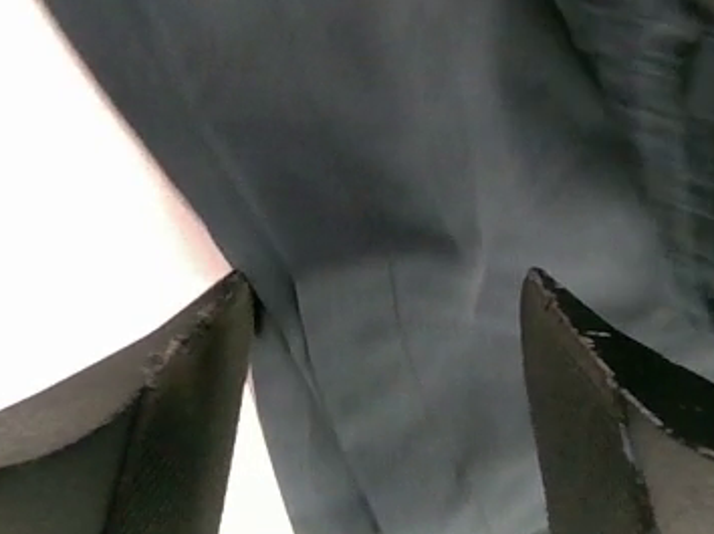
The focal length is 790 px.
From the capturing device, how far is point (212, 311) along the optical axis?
124mm

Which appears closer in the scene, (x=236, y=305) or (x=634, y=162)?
(x=236, y=305)

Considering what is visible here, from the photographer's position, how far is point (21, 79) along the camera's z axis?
0.134m

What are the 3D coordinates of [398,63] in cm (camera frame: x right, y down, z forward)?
(0.8, -3.9, 14.8)

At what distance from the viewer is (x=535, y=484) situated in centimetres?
19.4

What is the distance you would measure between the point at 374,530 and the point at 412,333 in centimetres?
5.2

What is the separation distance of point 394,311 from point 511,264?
1.15 inches

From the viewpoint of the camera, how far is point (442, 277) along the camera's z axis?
0.170m

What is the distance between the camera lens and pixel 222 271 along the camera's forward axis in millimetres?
159

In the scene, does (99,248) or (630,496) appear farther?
(99,248)

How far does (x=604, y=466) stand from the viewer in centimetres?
9.3

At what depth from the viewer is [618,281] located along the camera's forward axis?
18.6 cm

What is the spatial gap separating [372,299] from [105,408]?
0.085 meters

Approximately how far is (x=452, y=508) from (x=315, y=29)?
0.115 meters

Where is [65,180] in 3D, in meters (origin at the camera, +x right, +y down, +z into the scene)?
(-0.052, -0.016, 0.143)

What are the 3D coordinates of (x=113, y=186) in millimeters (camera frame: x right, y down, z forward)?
(-45, -15, 146)

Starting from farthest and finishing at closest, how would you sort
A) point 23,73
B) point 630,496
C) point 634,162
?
1. point 634,162
2. point 23,73
3. point 630,496

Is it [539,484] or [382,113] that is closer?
[382,113]

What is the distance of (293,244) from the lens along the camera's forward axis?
0.516ft

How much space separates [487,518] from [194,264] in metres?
0.095

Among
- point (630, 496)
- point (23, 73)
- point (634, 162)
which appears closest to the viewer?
point (630, 496)

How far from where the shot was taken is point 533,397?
13.7 centimetres

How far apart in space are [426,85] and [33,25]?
71 millimetres
